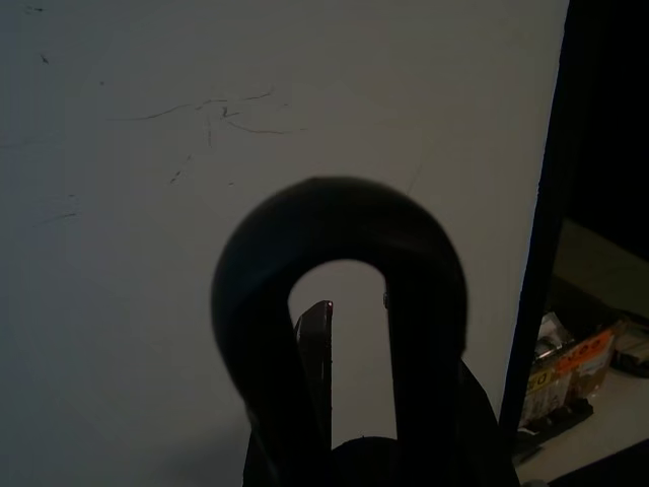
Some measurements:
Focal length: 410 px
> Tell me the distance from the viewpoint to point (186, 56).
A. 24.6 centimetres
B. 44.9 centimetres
A
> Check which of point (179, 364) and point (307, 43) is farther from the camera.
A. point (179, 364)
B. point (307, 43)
A
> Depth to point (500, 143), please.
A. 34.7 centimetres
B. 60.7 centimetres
A
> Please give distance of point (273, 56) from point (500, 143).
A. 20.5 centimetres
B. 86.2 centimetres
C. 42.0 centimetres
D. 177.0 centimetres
A
